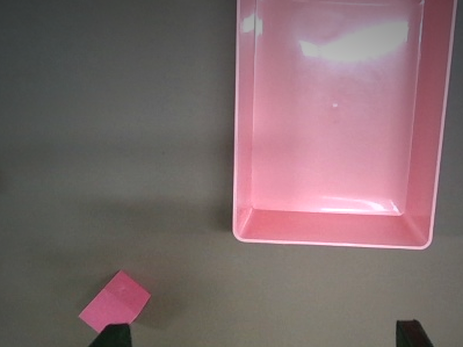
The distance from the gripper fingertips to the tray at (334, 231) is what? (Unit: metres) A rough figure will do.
0.42 meters.
